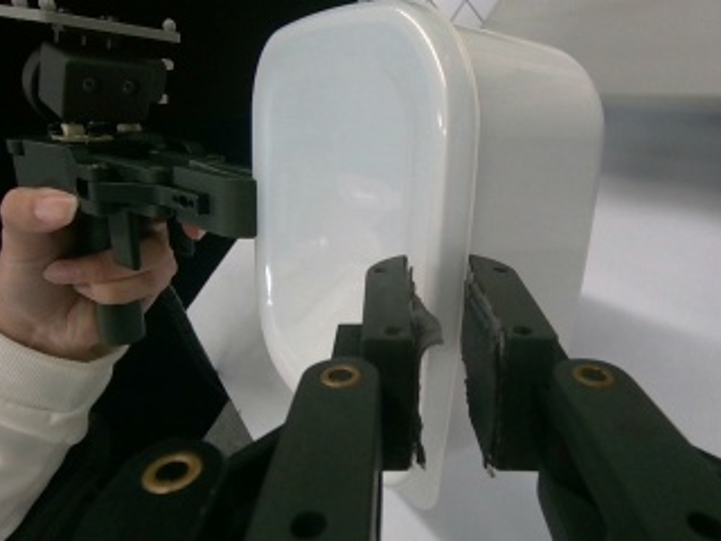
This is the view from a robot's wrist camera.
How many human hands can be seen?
One
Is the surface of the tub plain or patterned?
Plain and smooth
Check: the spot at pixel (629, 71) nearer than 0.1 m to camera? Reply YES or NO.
NO.
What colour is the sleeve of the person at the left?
White
